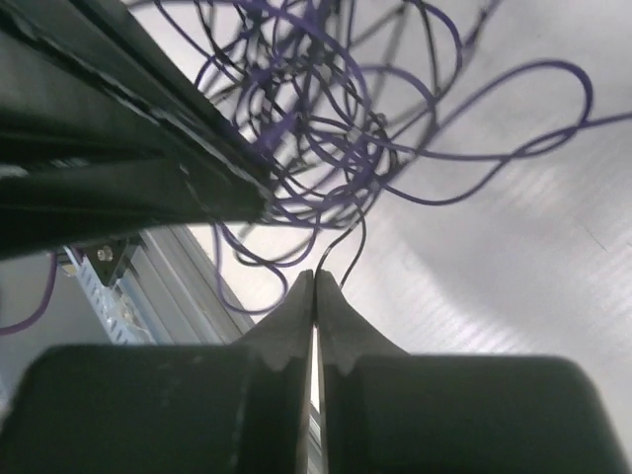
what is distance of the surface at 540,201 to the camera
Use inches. ~6.1 in
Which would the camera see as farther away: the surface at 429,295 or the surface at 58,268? the surface at 58,268
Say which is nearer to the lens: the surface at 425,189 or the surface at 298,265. the surface at 425,189
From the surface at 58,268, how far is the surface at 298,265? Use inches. ~12.9 in
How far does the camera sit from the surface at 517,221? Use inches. ~6.3 in
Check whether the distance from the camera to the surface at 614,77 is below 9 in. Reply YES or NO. YES
